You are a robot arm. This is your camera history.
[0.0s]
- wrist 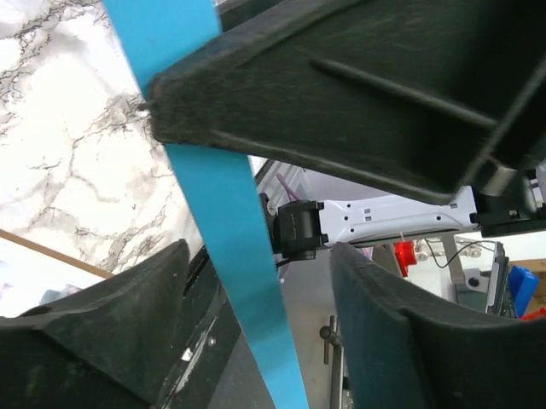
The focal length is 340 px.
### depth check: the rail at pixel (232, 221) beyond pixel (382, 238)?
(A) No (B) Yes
A

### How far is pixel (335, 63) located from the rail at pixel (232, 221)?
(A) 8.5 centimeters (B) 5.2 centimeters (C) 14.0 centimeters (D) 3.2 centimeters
B

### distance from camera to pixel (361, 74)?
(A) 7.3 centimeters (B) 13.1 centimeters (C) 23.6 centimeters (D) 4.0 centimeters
A

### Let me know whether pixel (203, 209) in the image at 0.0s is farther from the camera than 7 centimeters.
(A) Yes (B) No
A

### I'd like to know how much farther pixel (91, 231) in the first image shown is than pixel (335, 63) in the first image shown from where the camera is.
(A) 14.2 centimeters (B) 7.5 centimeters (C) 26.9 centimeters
C

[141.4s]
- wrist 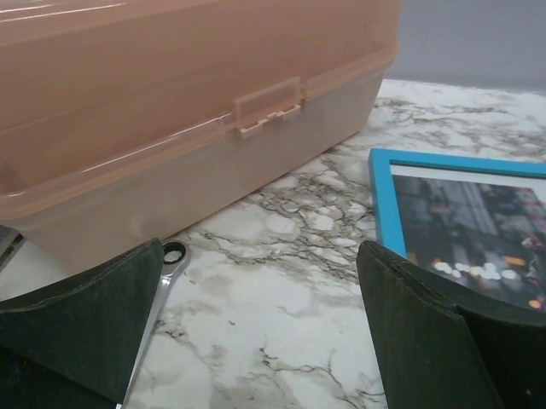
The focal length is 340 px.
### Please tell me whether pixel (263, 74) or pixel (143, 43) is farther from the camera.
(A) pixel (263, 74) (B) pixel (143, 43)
A

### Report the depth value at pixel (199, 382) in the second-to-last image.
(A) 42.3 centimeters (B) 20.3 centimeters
A

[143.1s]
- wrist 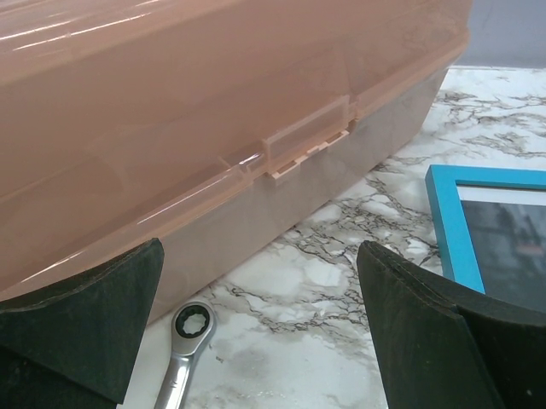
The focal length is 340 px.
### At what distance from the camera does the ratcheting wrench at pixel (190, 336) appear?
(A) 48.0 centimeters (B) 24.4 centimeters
B

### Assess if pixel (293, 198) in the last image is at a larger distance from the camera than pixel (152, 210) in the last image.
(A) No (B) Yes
B

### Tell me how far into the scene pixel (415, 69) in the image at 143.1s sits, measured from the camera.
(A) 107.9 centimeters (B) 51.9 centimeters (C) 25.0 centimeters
C

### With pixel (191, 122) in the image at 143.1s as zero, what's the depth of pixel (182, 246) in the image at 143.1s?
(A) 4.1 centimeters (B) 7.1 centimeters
A

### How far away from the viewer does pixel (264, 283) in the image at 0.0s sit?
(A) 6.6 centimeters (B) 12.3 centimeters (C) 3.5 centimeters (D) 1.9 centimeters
B

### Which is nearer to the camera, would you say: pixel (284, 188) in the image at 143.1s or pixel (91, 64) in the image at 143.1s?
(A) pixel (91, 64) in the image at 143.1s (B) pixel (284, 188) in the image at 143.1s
A

